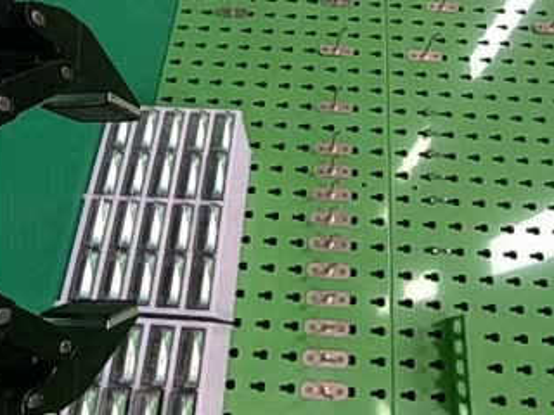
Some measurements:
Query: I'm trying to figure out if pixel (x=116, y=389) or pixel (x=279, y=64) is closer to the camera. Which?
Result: pixel (x=116, y=389)
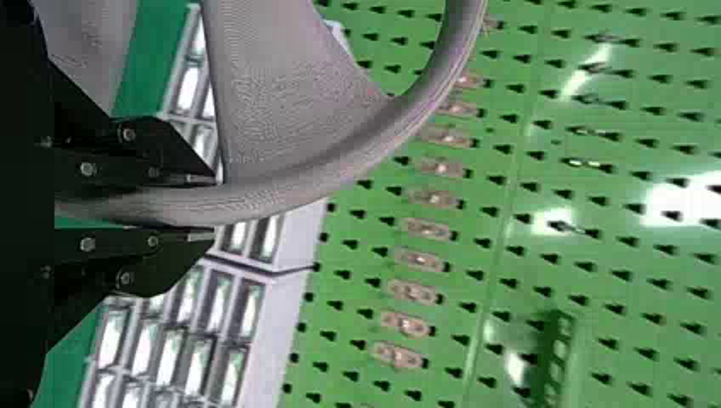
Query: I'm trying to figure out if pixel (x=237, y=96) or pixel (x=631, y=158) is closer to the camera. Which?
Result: pixel (x=237, y=96)
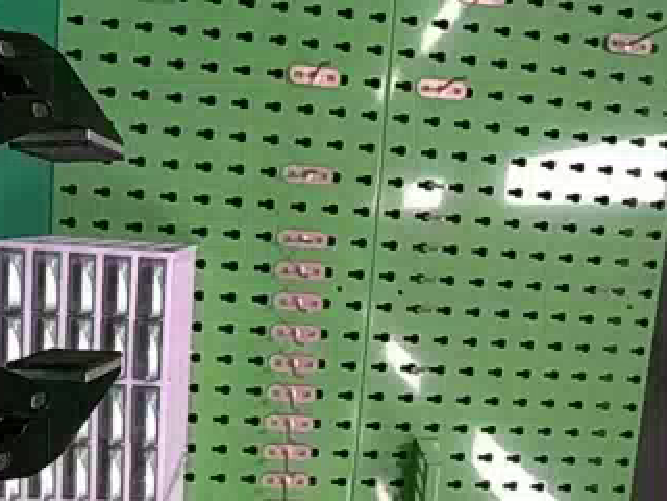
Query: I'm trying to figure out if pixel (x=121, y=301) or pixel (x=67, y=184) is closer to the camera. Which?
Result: pixel (x=121, y=301)
